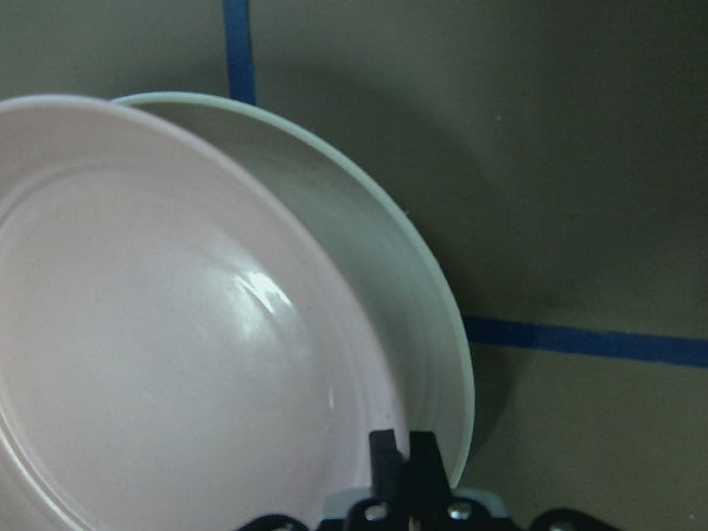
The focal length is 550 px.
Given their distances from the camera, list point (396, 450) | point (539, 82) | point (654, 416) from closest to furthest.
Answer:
1. point (396, 450)
2. point (539, 82)
3. point (654, 416)

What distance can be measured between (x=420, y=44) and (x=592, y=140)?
0.202ft

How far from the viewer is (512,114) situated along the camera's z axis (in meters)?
0.173

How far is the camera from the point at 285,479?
0.206 meters

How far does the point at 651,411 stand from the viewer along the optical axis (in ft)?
0.622

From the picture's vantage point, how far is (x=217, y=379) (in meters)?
0.193

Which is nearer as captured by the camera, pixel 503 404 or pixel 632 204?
pixel 632 204

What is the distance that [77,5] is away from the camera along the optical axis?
0.205 m

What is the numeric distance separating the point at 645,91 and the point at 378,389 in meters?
0.120

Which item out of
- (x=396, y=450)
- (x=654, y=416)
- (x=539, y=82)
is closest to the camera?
(x=396, y=450)

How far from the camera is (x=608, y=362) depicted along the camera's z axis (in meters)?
0.189

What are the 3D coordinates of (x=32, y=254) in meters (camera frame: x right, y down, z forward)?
(-0.111, -0.004, 0.190)

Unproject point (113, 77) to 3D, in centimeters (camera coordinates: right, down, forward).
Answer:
(-9.2, -7.2, 21.0)

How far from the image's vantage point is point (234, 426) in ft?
0.663

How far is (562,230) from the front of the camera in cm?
18.0

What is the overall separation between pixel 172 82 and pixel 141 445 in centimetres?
13.3

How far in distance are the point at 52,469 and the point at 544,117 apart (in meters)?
0.225

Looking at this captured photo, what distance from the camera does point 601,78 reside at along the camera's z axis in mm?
163

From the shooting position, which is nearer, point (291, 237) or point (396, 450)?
point (396, 450)

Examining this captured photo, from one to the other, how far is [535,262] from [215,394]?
120 millimetres

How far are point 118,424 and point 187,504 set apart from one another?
0.039 m

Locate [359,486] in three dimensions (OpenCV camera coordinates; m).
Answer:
(0.002, 0.079, 0.196)
